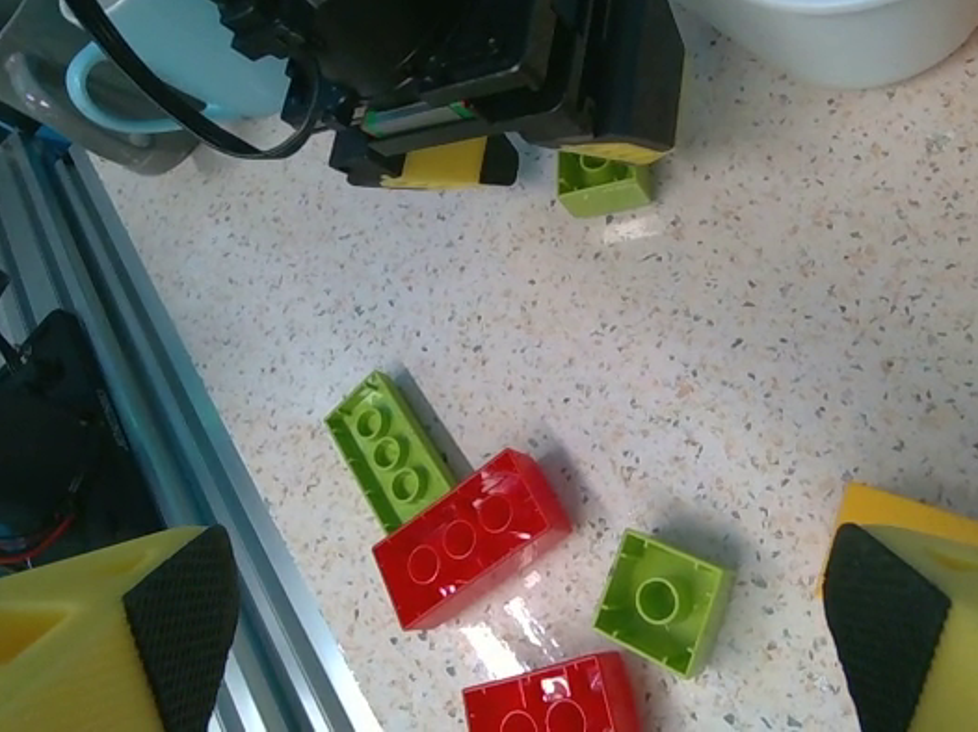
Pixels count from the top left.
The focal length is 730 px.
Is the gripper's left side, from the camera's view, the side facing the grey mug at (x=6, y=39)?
yes

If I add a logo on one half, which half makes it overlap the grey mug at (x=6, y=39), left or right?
left

